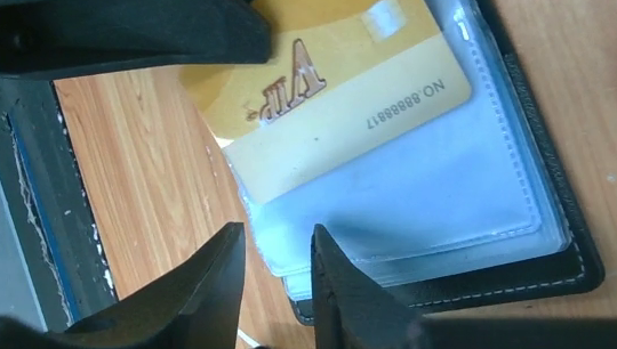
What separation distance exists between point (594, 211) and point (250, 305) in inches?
5.30

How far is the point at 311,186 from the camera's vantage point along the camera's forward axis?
0.150m

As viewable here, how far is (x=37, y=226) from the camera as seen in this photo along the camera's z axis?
32.4cm

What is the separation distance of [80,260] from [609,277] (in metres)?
0.283

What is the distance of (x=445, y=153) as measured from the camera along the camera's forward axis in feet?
0.405

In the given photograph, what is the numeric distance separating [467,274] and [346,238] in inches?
1.40

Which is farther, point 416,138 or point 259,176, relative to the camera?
point 259,176

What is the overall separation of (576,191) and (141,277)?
213 mm

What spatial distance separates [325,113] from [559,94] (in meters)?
0.059

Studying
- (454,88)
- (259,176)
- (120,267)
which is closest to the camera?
(454,88)

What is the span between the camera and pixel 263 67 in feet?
0.479

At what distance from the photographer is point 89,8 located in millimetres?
134

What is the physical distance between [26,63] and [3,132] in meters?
0.222

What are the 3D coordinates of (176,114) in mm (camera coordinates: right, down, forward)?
(-56, -25, 205)

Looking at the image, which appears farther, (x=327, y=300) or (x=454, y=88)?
(x=454, y=88)

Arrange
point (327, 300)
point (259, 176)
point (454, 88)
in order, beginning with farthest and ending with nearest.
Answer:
point (259, 176) > point (454, 88) > point (327, 300)

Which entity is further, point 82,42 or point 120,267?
point 120,267

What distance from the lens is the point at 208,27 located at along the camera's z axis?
0.134 metres

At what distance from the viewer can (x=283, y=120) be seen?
14.7 centimetres

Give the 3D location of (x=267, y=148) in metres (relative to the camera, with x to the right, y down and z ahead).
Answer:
(-0.013, -0.008, 0.154)

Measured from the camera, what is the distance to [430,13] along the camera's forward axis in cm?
11.5

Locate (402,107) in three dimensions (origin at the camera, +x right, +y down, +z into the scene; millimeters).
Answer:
(24, -17, 125)

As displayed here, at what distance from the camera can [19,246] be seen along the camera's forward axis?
35.7cm
